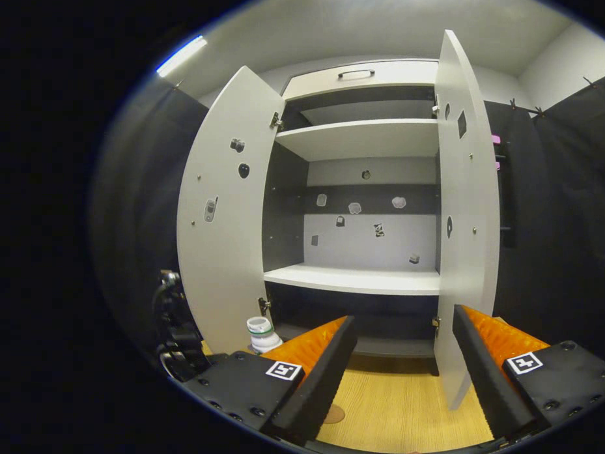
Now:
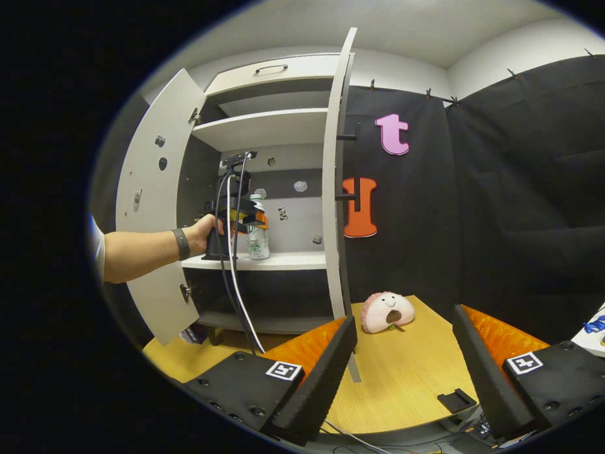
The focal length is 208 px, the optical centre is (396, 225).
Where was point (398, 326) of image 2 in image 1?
hidden
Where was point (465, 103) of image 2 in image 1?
[551, 114]
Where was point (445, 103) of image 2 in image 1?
[531, 114]
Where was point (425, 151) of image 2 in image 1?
[519, 167]
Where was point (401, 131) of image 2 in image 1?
[495, 145]
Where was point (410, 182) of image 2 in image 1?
[508, 200]
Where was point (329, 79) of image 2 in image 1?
[424, 87]
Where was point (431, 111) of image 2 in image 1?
[519, 123]
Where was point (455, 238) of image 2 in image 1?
[549, 260]
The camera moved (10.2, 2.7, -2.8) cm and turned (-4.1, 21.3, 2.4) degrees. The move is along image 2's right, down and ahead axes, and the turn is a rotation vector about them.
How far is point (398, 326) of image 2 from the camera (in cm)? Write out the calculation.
Same point in image 1: hidden, so can't triangulate
Estimated depth: about 79.9 cm
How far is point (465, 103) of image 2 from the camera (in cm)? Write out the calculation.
Same point in image 1: (551, 114)
Lens distortion: too large to triangulate
Estimated depth: about 107.3 cm
